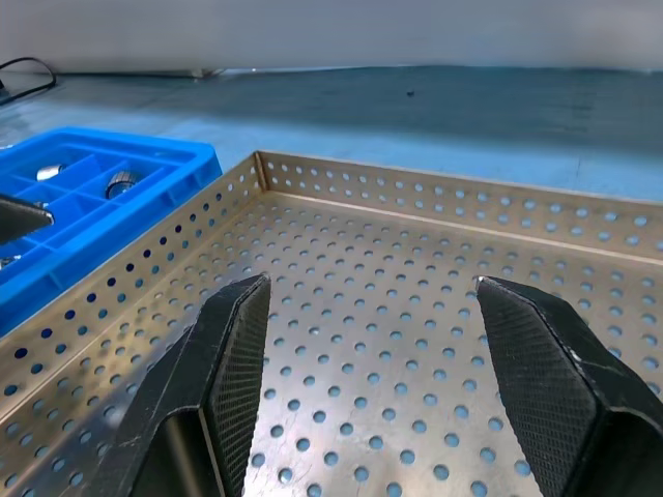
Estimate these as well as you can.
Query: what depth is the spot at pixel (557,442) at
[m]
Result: Depth: 0.068 metres.
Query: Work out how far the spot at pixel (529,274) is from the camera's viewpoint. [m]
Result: Its depth is about 0.241 metres.
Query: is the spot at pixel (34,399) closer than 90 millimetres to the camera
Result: nope
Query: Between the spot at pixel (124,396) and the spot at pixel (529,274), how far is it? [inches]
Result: Somewhere around 9.4 inches.
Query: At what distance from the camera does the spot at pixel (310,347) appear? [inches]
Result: That's 8.9 inches.
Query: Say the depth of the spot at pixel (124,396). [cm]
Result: It's roughly 21.7 centimetres from the lens.
